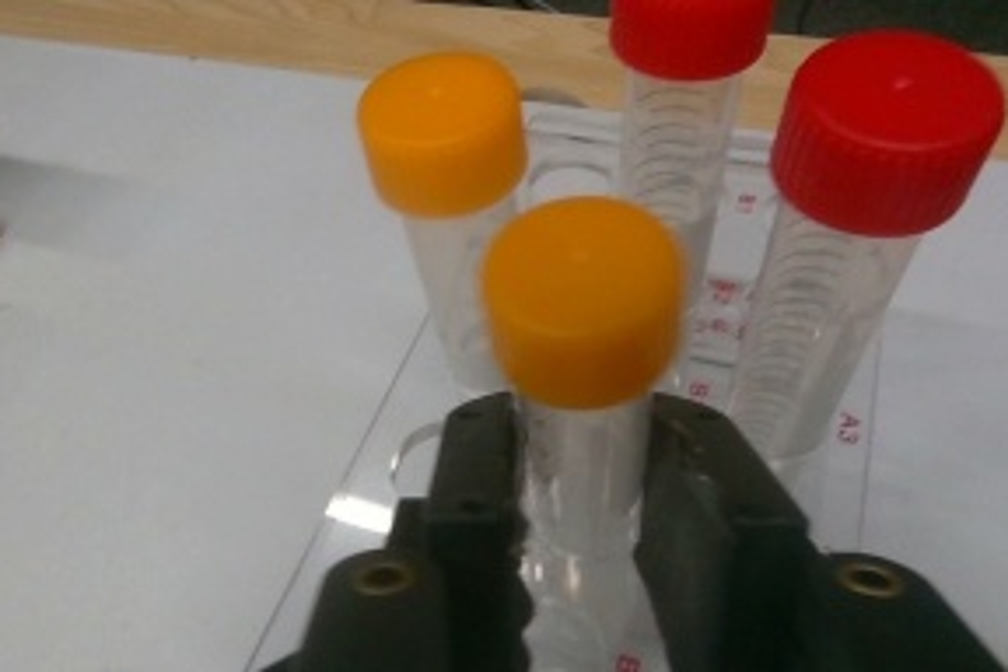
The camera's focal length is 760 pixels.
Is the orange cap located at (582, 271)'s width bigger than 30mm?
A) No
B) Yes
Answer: A
